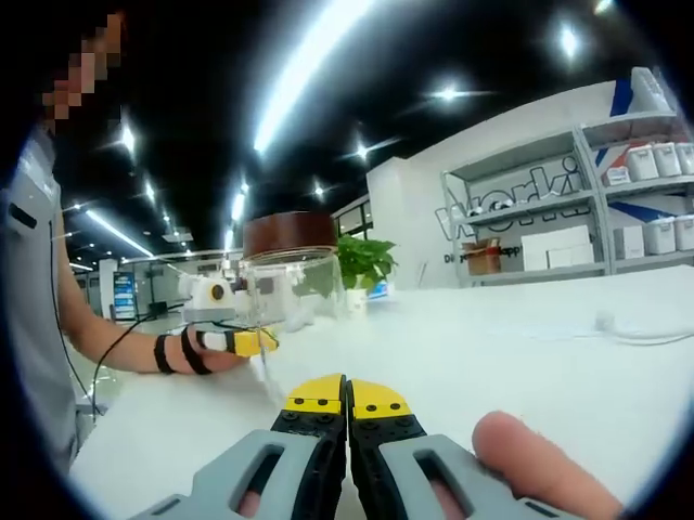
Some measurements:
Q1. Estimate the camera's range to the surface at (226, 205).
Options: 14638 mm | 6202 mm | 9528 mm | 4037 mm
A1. 4037 mm

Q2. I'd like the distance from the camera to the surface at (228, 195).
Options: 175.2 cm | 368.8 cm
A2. 368.8 cm

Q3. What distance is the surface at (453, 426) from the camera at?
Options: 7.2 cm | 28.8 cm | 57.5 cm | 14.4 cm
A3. 14.4 cm

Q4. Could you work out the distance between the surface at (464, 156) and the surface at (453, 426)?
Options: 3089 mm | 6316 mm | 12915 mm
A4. 3089 mm

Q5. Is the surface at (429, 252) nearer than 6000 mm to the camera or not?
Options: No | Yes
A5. Yes

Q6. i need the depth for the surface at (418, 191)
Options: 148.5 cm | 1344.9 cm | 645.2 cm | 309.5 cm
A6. 309.5 cm

